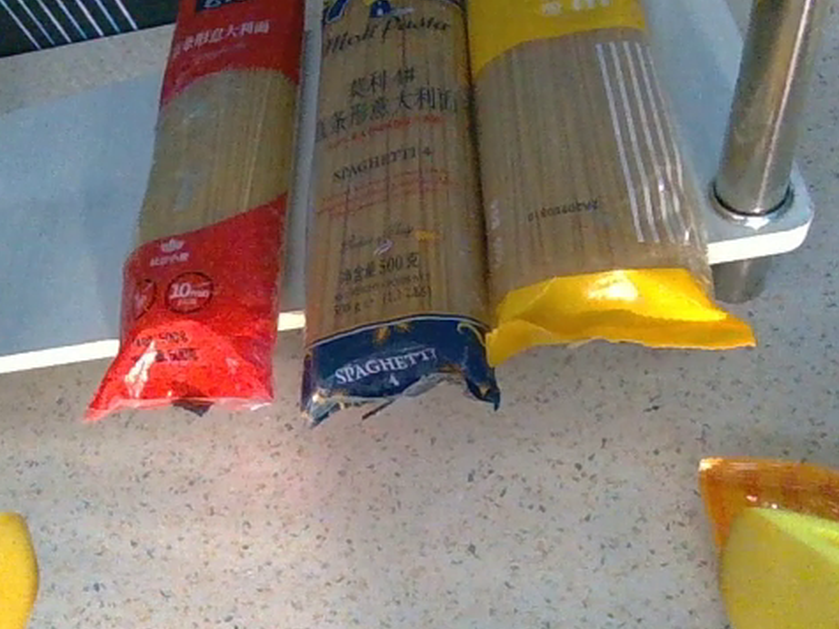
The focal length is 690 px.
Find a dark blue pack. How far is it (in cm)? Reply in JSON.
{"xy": [393, 179], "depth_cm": 29.5}
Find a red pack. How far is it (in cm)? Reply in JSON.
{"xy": [214, 195], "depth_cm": 32.3}
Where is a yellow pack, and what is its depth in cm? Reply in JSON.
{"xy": [574, 124], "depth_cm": 28.1}
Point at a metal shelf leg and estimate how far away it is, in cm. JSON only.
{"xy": [778, 36], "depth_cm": 20.0}
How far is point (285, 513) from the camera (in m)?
0.333
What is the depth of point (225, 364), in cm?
27.9
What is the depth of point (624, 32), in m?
0.303
